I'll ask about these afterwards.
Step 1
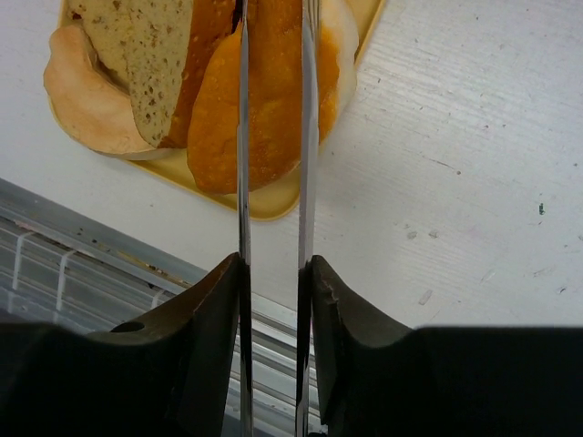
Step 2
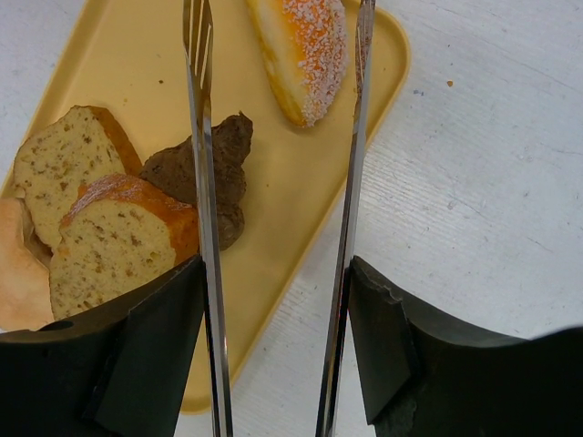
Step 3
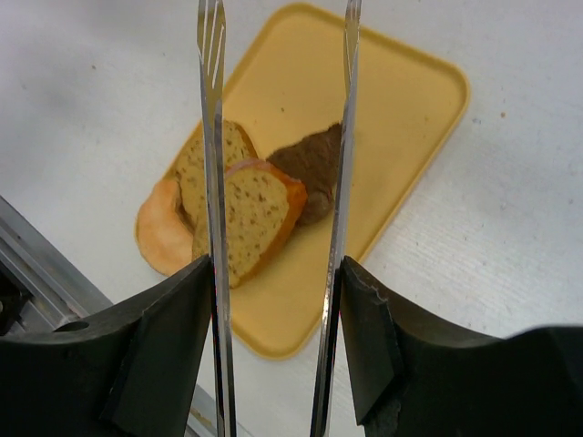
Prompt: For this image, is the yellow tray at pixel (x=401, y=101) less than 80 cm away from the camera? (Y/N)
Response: Y

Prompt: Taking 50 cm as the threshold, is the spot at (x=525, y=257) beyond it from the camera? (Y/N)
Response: N

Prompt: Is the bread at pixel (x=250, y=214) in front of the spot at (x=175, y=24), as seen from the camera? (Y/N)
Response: Y

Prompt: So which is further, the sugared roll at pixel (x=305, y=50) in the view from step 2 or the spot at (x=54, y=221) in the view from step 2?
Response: Measured from the camera, the farther of the sugared roll at pixel (x=305, y=50) in the view from step 2 and the spot at (x=54, y=221) in the view from step 2 is the spot at (x=54, y=221) in the view from step 2.

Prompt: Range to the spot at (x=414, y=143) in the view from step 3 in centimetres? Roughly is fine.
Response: The spot at (x=414, y=143) in the view from step 3 is at a depth of 32 cm.

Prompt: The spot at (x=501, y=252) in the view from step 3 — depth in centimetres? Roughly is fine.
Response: From the lens, the spot at (x=501, y=252) in the view from step 3 is about 28 cm away.

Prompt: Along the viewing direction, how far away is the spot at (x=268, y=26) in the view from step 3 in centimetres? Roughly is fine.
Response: The range from the camera to the spot at (x=268, y=26) in the view from step 3 is 38 cm.

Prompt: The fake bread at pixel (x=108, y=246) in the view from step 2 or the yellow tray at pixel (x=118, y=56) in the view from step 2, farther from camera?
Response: Ranking the fake bread at pixel (x=108, y=246) in the view from step 2 and the yellow tray at pixel (x=118, y=56) in the view from step 2 by depth, the farther comes out as the yellow tray.

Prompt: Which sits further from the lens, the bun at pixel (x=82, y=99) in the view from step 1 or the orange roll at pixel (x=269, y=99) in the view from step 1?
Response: Comparing the bun at pixel (x=82, y=99) in the view from step 1 and the orange roll at pixel (x=269, y=99) in the view from step 1, the more distant object is the bun.

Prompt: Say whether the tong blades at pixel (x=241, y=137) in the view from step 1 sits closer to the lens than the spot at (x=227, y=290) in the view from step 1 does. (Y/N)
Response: N

